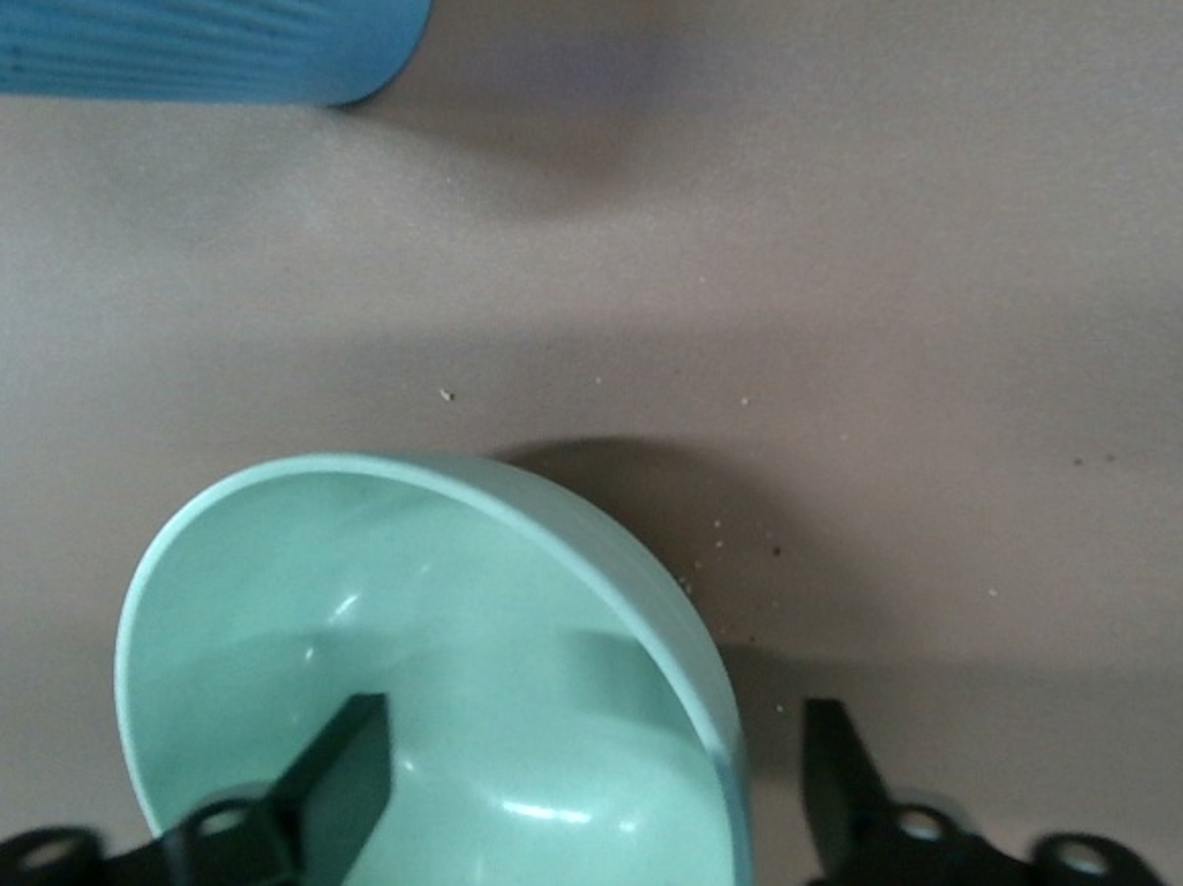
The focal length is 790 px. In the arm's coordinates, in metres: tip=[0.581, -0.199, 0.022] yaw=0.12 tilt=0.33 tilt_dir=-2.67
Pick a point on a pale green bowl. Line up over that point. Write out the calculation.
Pale green bowl: at (549, 671)
Where the gripper would land: (635, 673)
Error right in the picture ≈ -0.023 m
Error up in the picture ≈ -0.003 m
Picture right, in the arm's axes = (cos(yaw), sin(yaw)) = (cos(0.12), sin(0.12)) = (0.993, 0.120)
Picture up, in the arm's axes = (-sin(yaw), cos(yaw)) = (-0.120, 0.993)
Move = error right * picture right + error up * picture up = -0.023 * (0.993, 0.120) + (-0.003) * (-0.120, 0.993) = (-0.022, -0.006) m
New position = tip + move = (0.581, -0.199) + (-0.022, -0.006) = (0.559, -0.205) m
Distance to move = sqrt((-0.022)^2 + (-0.006)^2) = 0.023 m
Lined up before the move (within 0.02 m)? 0.023 >= 0.02, so no
